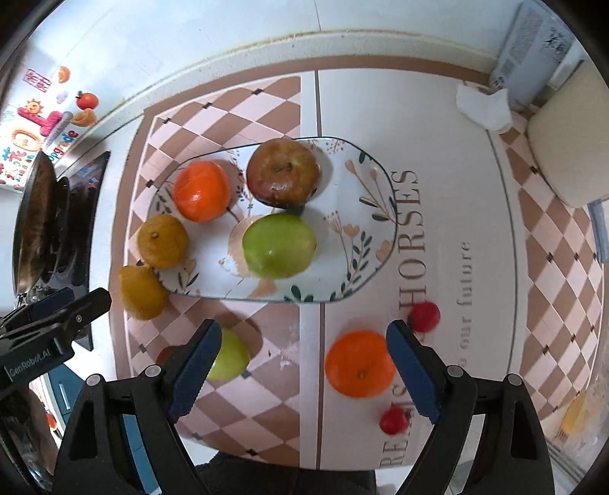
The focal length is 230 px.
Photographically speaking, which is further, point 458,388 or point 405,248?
point 405,248

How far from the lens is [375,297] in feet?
0.700

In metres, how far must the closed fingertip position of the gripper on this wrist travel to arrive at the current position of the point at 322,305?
0.095

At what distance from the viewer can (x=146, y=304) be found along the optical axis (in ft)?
0.692

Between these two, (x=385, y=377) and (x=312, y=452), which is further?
(x=312, y=452)

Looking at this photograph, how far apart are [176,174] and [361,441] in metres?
0.379

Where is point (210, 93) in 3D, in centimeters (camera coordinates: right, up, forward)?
(-14.6, 26.1, 28.3)

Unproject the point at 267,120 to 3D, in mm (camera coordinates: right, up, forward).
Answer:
(-44, 172, 256)

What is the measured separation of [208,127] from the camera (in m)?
0.273

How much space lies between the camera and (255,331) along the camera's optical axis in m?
0.232

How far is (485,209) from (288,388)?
29.0 cm

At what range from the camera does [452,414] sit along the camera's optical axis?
0.155ft

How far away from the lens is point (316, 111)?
0.245 metres

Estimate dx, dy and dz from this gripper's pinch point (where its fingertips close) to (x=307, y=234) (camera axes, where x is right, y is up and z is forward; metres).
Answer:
(0.003, 0.055, 0.050)

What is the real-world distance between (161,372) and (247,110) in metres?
0.310

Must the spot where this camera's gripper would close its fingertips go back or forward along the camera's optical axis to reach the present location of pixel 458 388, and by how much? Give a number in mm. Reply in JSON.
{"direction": "back", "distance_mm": 72}

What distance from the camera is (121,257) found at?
28.1cm

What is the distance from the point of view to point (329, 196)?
22.3cm

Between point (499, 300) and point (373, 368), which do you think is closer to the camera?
point (373, 368)

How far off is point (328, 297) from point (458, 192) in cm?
18.0

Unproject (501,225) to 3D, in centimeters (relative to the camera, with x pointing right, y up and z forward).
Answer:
(22.4, 3.7, 19.2)

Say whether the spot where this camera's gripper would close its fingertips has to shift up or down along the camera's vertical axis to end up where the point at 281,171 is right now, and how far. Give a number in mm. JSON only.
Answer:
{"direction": "up", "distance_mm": 105}

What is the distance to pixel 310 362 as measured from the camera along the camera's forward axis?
218mm

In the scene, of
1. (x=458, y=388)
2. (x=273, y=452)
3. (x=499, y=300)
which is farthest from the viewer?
(x=273, y=452)

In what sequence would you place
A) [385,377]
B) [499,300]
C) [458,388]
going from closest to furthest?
[458,388]
[385,377]
[499,300]

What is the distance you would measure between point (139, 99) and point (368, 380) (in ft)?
1.767

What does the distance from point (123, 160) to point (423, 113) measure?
1.584ft
